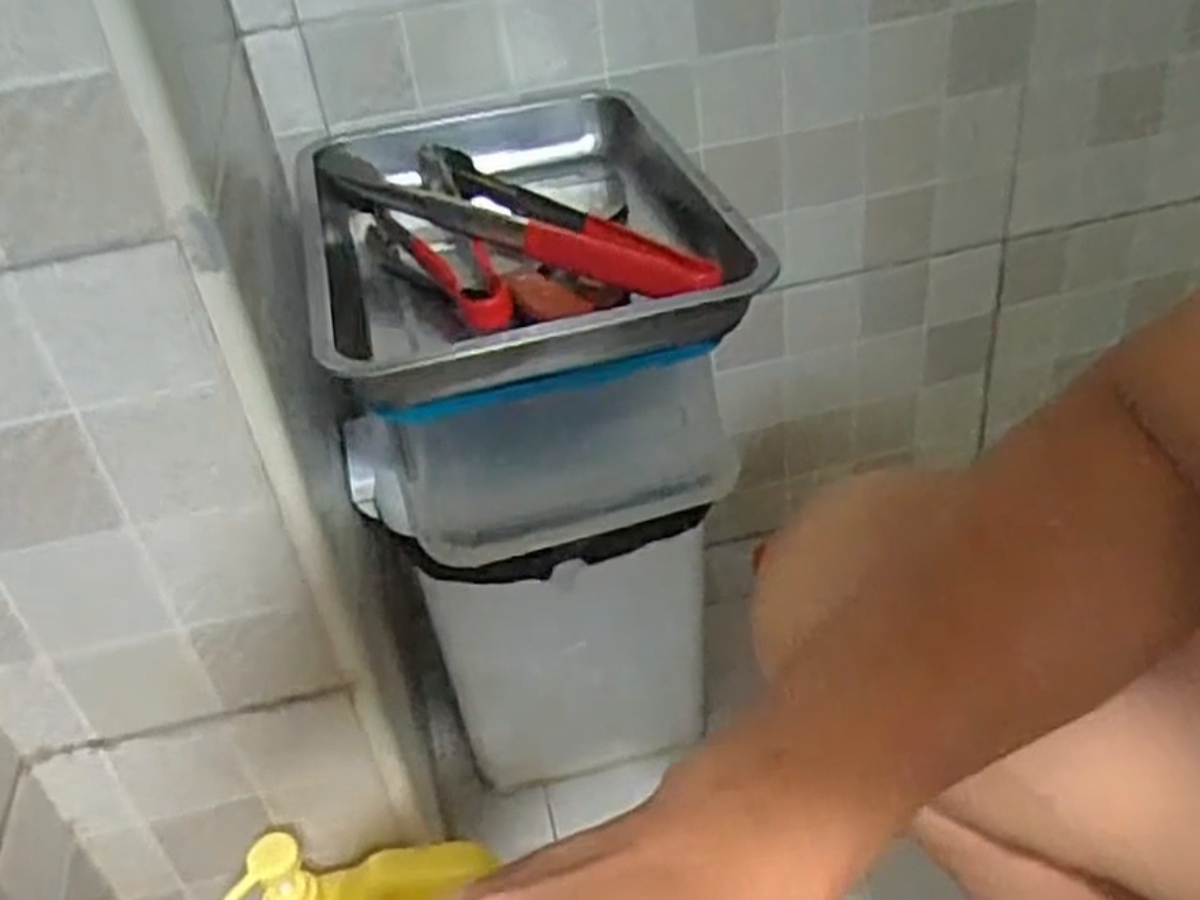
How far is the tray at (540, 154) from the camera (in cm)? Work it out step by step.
Edge pixels: (312, 352), (777, 256)
Real span ≈ 31.6 cm
Span in the image = √((777 - 312)² + (352 - 256)²) = 475 px
Focal length ≈ 1060 px
Depth = focal length · real span / span in the image = 1060 · 31.6 / 475 = 70.5 cm
